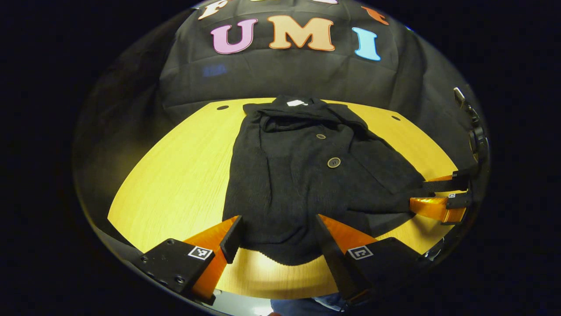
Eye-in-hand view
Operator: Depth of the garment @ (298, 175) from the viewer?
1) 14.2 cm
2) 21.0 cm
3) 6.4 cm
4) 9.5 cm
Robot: 2
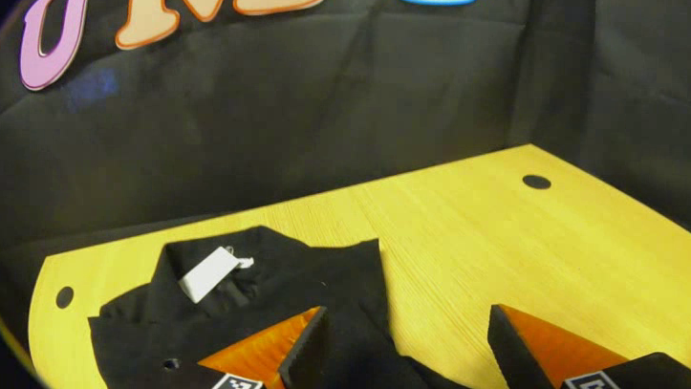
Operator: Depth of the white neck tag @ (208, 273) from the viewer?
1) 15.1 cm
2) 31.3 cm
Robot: 2
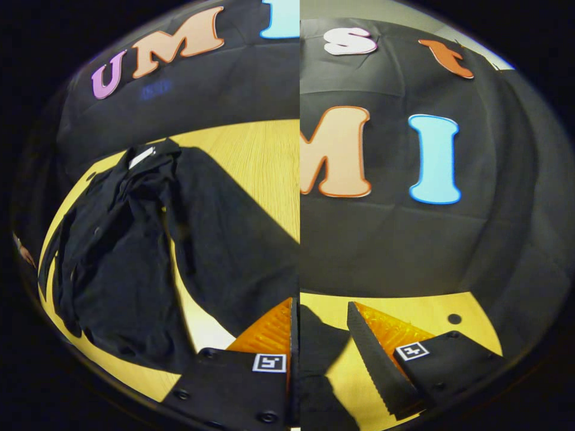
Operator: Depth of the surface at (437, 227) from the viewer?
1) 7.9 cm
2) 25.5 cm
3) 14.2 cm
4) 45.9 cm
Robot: 4
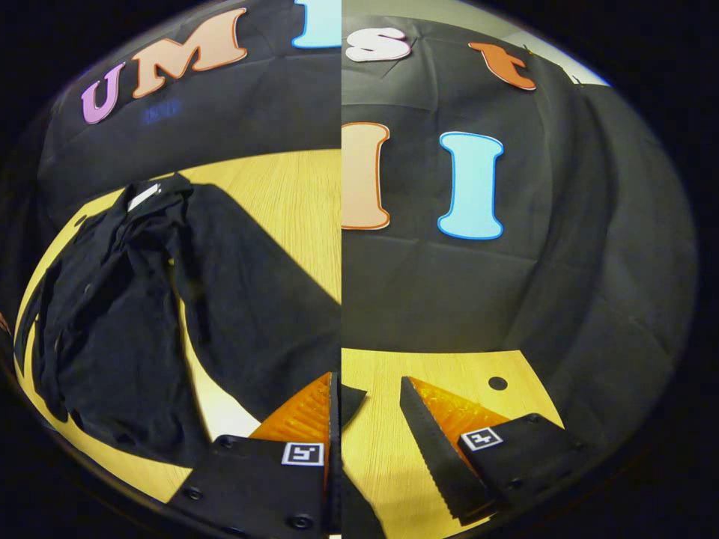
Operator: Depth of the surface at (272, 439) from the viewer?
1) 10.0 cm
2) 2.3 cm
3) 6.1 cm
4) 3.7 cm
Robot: 3
